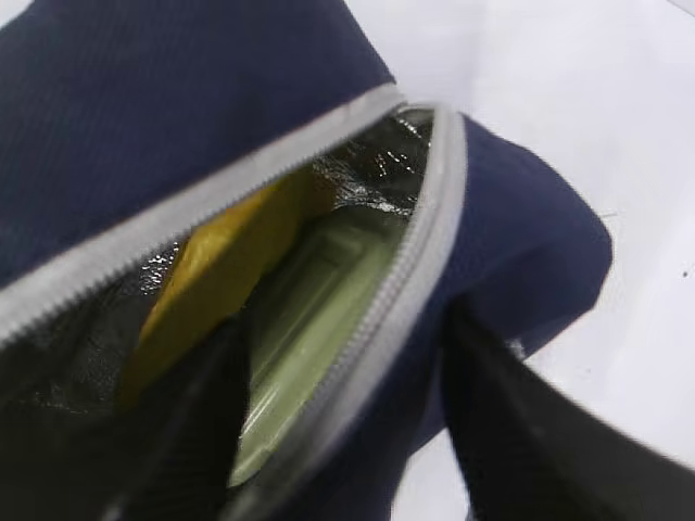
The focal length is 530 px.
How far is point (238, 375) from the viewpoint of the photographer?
0.108 metres

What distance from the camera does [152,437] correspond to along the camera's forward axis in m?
0.074

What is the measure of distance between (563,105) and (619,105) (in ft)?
0.135

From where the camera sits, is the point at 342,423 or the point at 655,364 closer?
the point at 342,423

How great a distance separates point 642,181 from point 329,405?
34.4 centimetres

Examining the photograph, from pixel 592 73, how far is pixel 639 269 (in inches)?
5.41

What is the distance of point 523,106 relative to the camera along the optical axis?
360 mm

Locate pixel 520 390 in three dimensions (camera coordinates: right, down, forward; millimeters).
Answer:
(27, 24, 86)

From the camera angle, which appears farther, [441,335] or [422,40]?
[422,40]

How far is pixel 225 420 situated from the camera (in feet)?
0.326

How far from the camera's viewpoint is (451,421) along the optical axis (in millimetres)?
115

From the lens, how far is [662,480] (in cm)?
6.3

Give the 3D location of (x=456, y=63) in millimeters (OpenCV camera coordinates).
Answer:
(71, -118, 356)

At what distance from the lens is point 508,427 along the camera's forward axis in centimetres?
8.1

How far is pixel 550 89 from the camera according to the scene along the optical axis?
0.363 meters

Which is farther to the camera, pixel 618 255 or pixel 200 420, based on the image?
pixel 618 255

